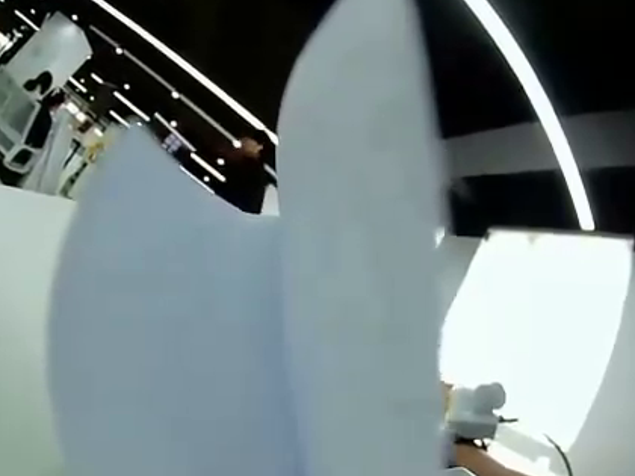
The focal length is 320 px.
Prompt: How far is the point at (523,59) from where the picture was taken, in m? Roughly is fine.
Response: 1.2

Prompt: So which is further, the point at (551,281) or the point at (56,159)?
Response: point at (551,281)

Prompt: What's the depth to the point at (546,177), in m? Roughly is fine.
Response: 2.2

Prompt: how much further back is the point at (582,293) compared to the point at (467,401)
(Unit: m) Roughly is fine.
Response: 1.7

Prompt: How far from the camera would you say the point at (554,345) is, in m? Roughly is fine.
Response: 2.0

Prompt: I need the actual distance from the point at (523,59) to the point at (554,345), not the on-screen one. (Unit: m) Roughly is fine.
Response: 2.2

